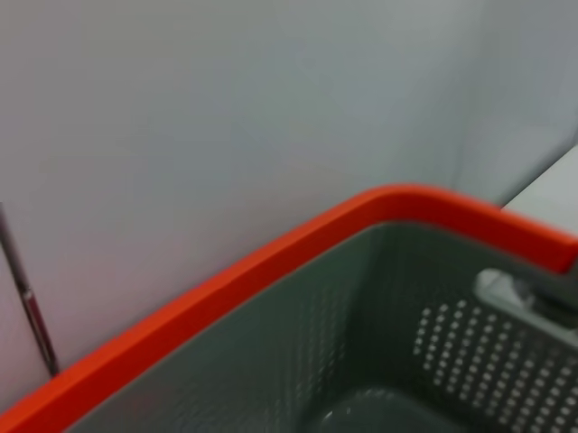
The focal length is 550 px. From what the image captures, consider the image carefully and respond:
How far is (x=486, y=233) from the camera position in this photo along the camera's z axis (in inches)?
12.90

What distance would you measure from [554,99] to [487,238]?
1.283ft

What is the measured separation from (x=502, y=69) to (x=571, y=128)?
310 millimetres

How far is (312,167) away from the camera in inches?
13.34

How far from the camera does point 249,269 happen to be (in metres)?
0.282

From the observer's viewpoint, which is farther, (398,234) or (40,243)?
(398,234)

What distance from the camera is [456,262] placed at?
0.348m

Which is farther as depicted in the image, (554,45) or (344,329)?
(554,45)

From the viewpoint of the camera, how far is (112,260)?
0.255 m

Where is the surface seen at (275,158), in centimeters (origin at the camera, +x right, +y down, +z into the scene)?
(-0.4, -3.5, 30.8)

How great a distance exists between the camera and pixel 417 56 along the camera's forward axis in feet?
1.229

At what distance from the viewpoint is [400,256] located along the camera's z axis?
36.3 centimetres

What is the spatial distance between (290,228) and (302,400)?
0.416ft

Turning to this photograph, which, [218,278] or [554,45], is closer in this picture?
[218,278]

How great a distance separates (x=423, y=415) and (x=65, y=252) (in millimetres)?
299

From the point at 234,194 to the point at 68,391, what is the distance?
12.6 centimetres

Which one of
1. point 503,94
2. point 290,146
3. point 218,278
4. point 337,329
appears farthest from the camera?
point 503,94

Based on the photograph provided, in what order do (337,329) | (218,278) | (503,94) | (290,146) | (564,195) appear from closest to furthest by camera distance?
(218,278), (290,146), (337,329), (503,94), (564,195)

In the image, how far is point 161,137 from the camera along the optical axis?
0.244 m

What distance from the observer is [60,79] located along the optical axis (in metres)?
0.201

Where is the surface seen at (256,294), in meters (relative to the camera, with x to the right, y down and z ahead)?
(-0.014, 0.040, 0.294)

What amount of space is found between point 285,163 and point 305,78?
0.049m

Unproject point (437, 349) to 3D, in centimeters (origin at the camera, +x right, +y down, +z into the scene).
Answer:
(10.9, 9.1, 38.9)
